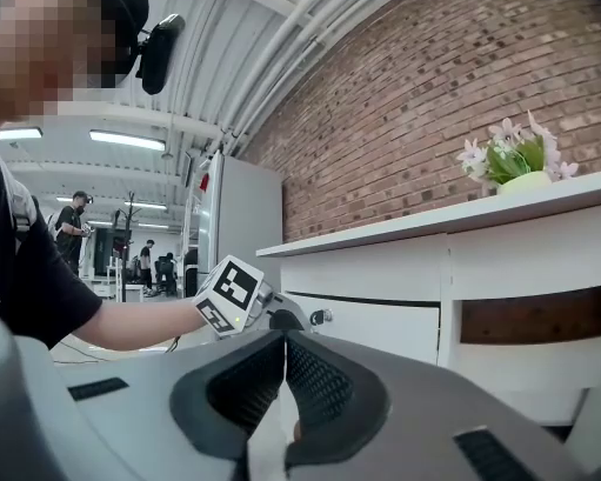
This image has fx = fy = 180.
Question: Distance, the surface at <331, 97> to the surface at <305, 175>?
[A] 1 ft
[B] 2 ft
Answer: B

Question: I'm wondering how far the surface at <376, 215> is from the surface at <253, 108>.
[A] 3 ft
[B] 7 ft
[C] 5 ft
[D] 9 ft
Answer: B

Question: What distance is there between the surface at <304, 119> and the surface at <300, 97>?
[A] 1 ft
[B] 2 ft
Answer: A

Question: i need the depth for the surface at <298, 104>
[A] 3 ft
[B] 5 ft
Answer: B

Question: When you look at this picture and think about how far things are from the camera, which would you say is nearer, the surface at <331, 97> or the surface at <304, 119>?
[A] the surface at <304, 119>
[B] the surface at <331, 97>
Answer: B

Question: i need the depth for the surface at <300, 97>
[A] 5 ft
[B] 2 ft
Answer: A

